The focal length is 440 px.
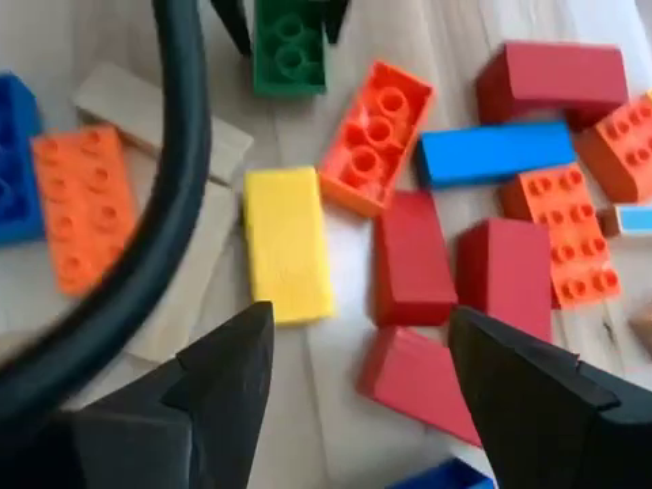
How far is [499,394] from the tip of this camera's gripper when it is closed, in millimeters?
36

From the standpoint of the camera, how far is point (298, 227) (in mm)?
171

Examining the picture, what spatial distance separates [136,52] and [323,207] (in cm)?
11.5

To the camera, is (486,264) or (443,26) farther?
(443,26)

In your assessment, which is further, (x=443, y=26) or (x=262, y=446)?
(x=443, y=26)

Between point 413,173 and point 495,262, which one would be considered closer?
point 495,262

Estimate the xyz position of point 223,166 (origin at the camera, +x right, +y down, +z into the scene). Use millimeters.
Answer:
(-43, -33, 187)

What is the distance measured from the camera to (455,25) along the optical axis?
0.23 meters

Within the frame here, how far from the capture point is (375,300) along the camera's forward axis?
0.20 m

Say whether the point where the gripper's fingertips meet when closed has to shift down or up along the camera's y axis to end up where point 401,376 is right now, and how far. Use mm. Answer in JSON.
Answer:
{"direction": "down", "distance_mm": 30}

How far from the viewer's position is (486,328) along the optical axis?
9.0cm

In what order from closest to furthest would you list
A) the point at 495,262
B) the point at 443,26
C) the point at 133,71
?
1. the point at 495,262
2. the point at 133,71
3. the point at 443,26

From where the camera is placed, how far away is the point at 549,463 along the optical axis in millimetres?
68

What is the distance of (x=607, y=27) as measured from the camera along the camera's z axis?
0.25 meters

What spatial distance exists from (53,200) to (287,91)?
10.3 cm

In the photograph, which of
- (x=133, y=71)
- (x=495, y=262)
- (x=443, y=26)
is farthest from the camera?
(x=443, y=26)

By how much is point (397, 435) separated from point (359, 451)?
0.02 m

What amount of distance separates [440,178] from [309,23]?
0.09 meters

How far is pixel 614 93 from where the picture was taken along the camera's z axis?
204 mm

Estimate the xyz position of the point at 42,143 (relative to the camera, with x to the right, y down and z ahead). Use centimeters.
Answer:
(-11.0, -3.9, 17.1)

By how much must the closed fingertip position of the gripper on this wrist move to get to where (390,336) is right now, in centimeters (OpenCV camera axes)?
(1.5, 1.7, 6.5)

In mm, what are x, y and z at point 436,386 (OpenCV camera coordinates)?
(42, 54, 165)

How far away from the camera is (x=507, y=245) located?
0.595ft

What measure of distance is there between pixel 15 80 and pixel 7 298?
3.47 inches

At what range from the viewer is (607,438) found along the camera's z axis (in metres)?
0.06

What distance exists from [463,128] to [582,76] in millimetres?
56

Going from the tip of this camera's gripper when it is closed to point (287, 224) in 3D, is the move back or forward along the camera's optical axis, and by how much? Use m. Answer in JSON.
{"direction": "forward", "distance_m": 0.062}
